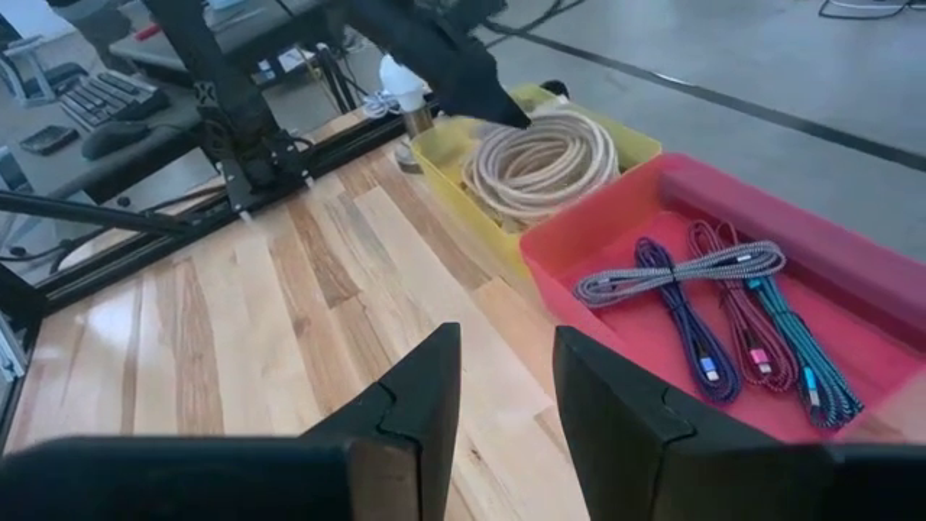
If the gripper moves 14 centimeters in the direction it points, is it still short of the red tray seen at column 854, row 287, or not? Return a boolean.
true
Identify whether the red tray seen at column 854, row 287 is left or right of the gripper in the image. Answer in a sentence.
From the hand's current position, the red tray seen at column 854, row 287 is to the right.
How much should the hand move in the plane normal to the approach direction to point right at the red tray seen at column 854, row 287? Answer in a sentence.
The sideways and vertical offset from the gripper's axis to the red tray seen at column 854, row 287 is 27.3 centimeters right and 8.1 centimeters down.
